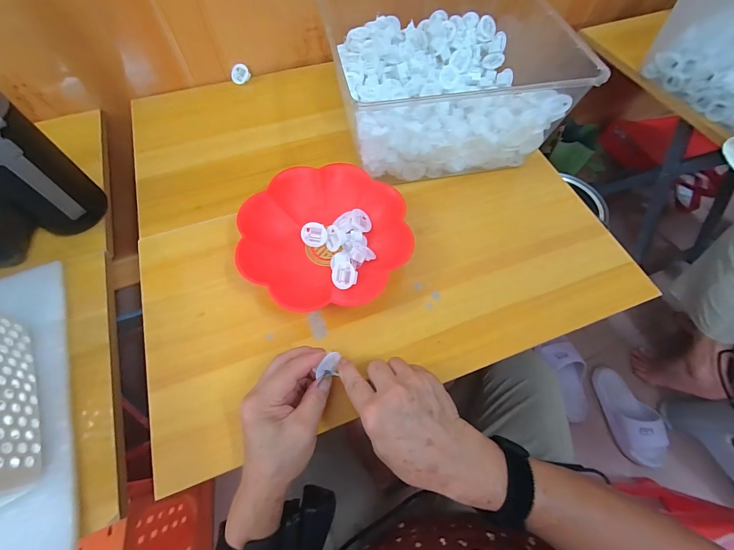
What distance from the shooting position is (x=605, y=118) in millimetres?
1045

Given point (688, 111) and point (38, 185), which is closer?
point (38, 185)

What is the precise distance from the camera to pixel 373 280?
14.61 inches

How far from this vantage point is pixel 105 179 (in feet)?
1.515

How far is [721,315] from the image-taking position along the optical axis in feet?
1.979

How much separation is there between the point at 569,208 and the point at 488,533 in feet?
1.328

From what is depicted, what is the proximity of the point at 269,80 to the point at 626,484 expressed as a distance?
1139 mm

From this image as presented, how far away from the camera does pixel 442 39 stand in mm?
496

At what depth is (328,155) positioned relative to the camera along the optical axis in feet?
1.553

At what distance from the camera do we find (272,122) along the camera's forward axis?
51.7cm

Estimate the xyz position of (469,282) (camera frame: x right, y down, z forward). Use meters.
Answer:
(0.127, 0.009, 0.388)

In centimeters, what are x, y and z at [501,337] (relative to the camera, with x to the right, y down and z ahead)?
(15.3, 7.1, 35.8)

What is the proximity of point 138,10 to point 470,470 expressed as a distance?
696mm

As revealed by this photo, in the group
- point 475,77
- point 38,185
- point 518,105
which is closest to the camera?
point 38,185

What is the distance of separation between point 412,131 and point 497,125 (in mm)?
127

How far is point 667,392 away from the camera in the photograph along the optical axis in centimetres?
77.8

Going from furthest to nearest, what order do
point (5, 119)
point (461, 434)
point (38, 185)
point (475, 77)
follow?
point (475, 77) → point (38, 185) → point (5, 119) → point (461, 434)

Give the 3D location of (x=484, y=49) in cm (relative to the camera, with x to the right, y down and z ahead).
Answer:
(19.1, -36.6, 51.0)

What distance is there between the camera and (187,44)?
50.1 centimetres

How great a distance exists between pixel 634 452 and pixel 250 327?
91.5 centimetres

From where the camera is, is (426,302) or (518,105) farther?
(518,105)

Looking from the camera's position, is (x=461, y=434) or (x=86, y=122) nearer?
(x=461, y=434)

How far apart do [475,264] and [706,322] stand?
0.608 metres
